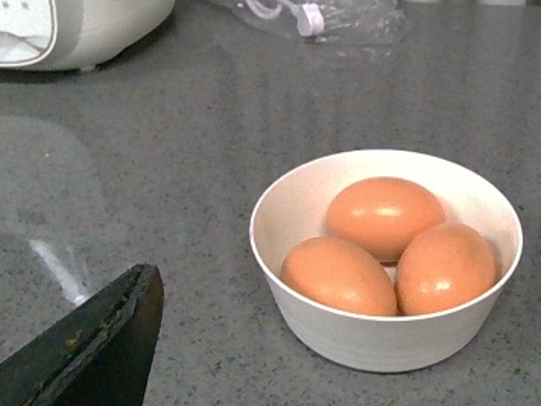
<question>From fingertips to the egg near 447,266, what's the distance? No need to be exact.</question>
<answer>15 centimeters.</answer>
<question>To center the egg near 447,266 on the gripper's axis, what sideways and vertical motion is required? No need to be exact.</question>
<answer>Right by 3 centimeters / down by 9 centimeters.</answer>
